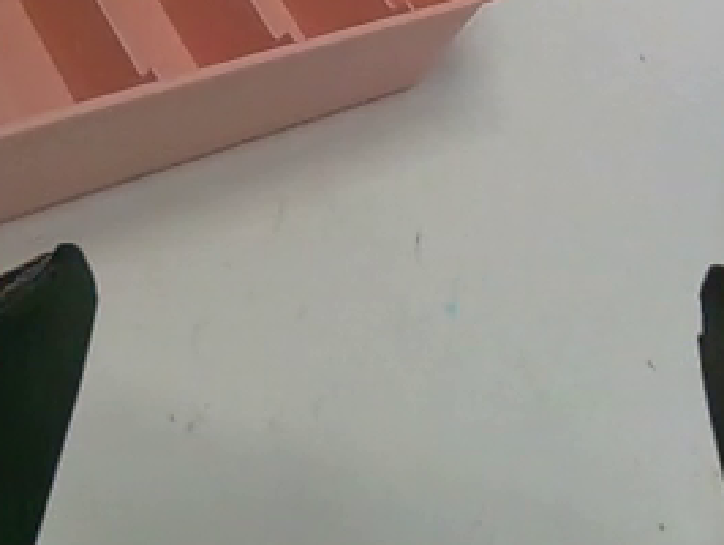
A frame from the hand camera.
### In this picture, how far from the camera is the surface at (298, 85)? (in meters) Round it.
Estimated at 0.43 m.

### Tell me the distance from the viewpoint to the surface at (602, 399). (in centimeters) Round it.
About 48 cm from the camera.

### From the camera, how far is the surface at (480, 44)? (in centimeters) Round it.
I'd estimate 55 cm.

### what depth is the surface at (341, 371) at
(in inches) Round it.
17 in.

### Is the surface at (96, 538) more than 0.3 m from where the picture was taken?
yes

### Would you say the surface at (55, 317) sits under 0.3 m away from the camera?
yes

